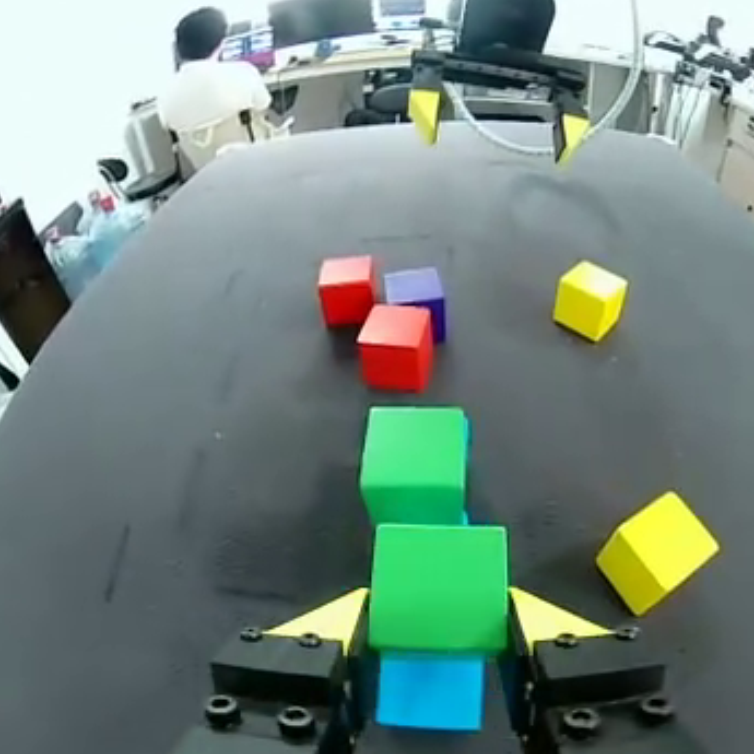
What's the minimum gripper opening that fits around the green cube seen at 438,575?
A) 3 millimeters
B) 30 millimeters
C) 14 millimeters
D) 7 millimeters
B
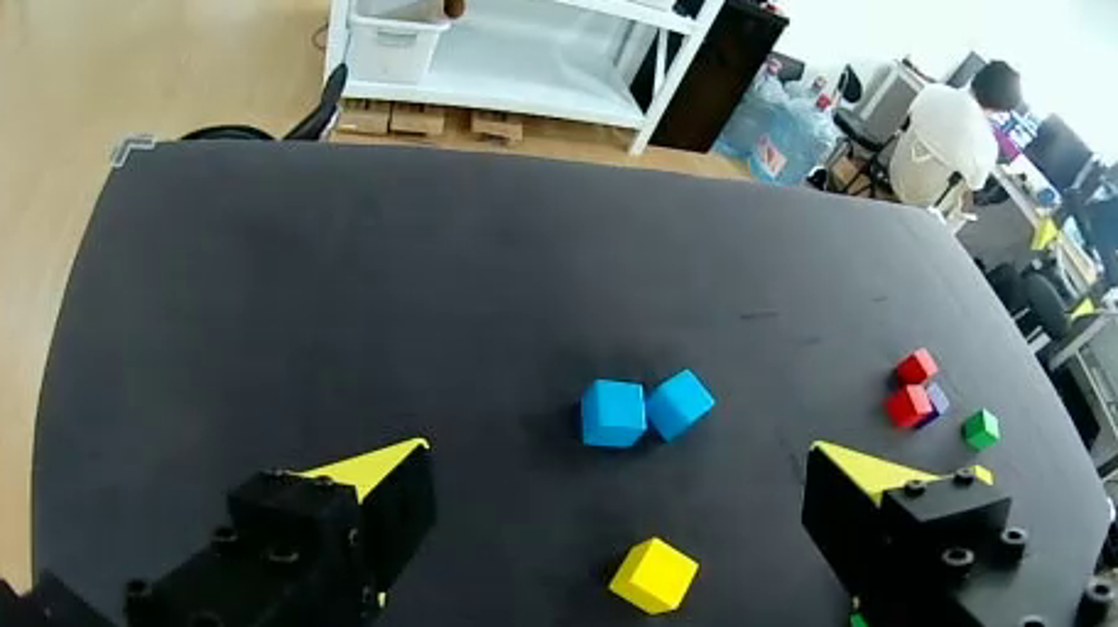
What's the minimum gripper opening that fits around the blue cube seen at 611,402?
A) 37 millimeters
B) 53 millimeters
A
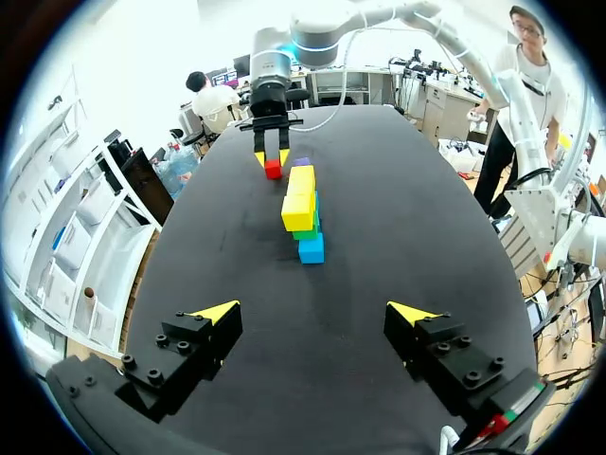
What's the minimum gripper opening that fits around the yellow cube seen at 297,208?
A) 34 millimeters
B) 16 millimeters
A
